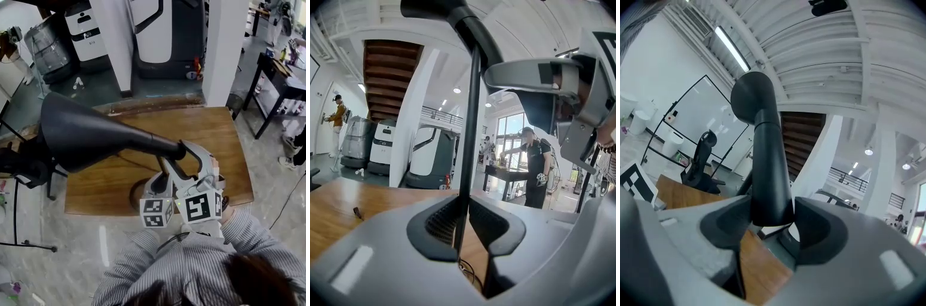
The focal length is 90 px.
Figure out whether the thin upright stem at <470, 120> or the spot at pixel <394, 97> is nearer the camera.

the thin upright stem at <470, 120>

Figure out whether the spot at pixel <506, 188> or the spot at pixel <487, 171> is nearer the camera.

the spot at pixel <506, 188>

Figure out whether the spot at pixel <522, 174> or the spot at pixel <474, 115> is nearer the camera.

the spot at pixel <474, 115>

